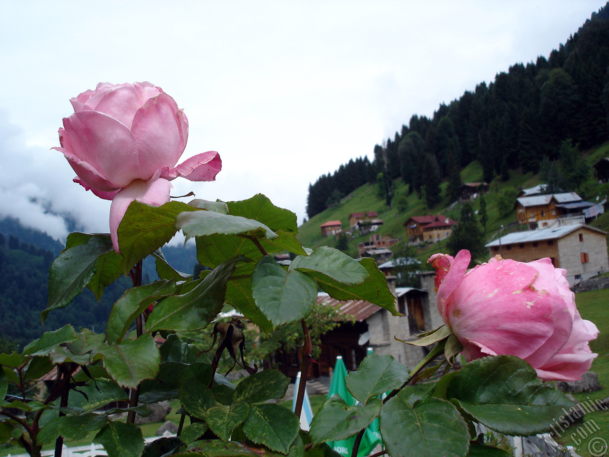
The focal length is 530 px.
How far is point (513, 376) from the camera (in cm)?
28.0
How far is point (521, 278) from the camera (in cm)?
28.5
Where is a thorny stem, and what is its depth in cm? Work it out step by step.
Location: (139, 332)
Opposite edges: (132, 422), (140, 260)
Apparent span = √((140 - 132)² + (422 - 260)²) = 162 px
Real span ≈ 8.8 cm
Distance from the camera = focal length · real span / apparent span = 530 · 8.8 / 162 = 28.8 cm
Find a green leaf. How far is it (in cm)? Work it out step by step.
Location: (506, 395)
Opposite edges: (452, 378), (559, 412)
Apparent span = √((559 - 452)² + (412 - 378)²) = 112 px
Real span ≈ 5.9 cm
Distance from the camera = focal length · real span / apparent span = 530 · 5.9 / 112 = 27.9 cm
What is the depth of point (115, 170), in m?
0.288
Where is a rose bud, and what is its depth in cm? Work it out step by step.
Location: (130, 147)
Opposite edges: (64, 117), (213, 180)
Apparent span = √((213 - 64)² + (180 - 117)²) = 162 px
Real span ≈ 8.7 cm
Distance from the camera = focal length · real span / apparent span = 530 · 8.7 / 162 = 28.5 cm
